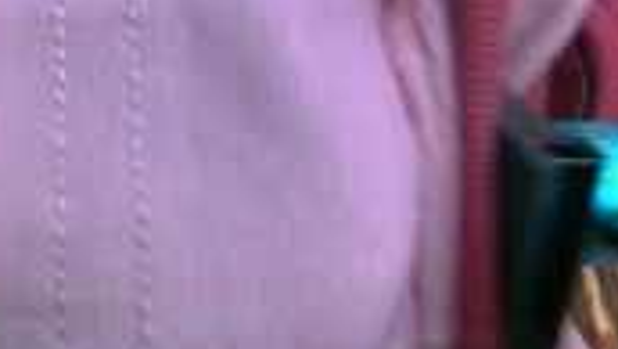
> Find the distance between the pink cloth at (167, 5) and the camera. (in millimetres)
Estimated at 77 millimetres.
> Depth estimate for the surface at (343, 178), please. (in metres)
It's about 0.081 metres away.
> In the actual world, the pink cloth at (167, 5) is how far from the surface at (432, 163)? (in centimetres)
It's about 3.3 centimetres.
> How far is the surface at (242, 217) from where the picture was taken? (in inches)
The surface at (242, 217) sits about 3.1 inches away.
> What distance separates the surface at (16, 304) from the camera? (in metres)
0.073 metres or so.
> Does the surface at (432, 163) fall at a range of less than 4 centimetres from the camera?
No.
